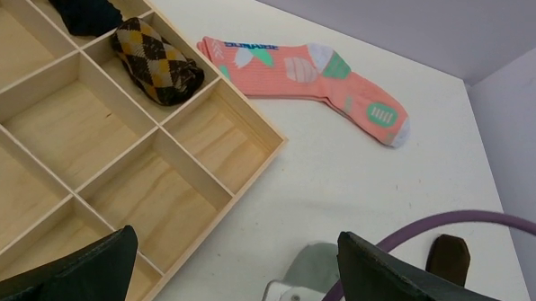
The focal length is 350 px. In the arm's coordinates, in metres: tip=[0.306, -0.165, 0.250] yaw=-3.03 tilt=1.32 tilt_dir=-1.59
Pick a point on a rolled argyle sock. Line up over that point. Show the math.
Rolled argyle sock: at (156, 61)
Going straight down, the gripper lands at: (142, 293)
Error right in the picture ≈ -0.021 m (as if seen from straight overhead; perspective puts the point's pixel right of the landing spot)
Error up in the picture ≈ 0.239 m
Picture right, in the arm's axes = (cos(yaw), sin(yaw)) = (cos(-3.03), sin(-3.03)) = (-0.994, -0.111)
Picture up, in the arm's axes = (-sin(yaw), cos(yaw)) = (0.111, -0.994)
Move = error right * picture right + error up * picture up = -0.021 * (-0.994, -0.111) + 0.239 * (0.111, -0.994) = (0.047, -0.235) m
Target = tip + move = (0.306, -0.165) + (0.047, -0.235) = (0.353, -0.400) m
Length of the move = sqrt(0.047^2 + (-0.235)^2) = 0.240 m
Already lined up (within 0.02 m)? 0.240 >= 0.02, so no
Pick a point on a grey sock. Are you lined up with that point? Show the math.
Grey sock: at (318, 261)
Going straight down, the gripper lands at: (142, 293)
Error right in the picture ≈ 0.224 m
Error up in the picture ≈ 0.061 m
Picture right, in the arm's axes = (cos(yaw), sin(yaw)) = (cos(-3.03), sin(-3.03)) = (-0.994, -0.111)
Picture up, in the arm's axes = (-sin(yaw), cos(yaw)) = (0.111, -0.994)
Move = error right * picture right + error up * picture up = 0.224 * (-0.994, -0.111) + 0.061 * (0.111, -0.994) = (-0.216, -0.085) m
Target = tip + move = (0.306, -0.165) + (-0.216, -0.085) = (0.090, -0.250) m
Length of the move = sqrt((-0.216)^2 + (-0.085)^2) = 0.232 m
Lined up (within 0.02 m)? 0.232 >= 0.02, so no
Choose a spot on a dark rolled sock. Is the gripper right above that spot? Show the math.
Dark rolled sock: at (80, 4)
Going straight down, the gripper lands at: (142, 293)
Error right in the picture ≈ -0.108 m
Error up in the picture ≈ 0.297 m
Picture right, in the arm's axes = (cos(yaw), sin(yaw)) = (cos(-3.03), sin(-3.03)) = (-0.994, -0.111)
Picture up, in the arm's axes = (-sin(yaw), cos(yaw)) = (0.111, -0.994)
Move = error right * picture right + error up * picture up = -0.108 * (-0.994, -0.111) + 0.297 * (0.111, -0.994) = (0.140, -0.283) m
Target = tip + move = (0.306, -0.165) + (0.140, -0.283) = (0.446, -0.448) m
Length of the move = sqrt(0.140^2 + (-0.283)^2) = 0.316 m
Lined up (within 0.02 m)? 0.316 >= 0.02, so no
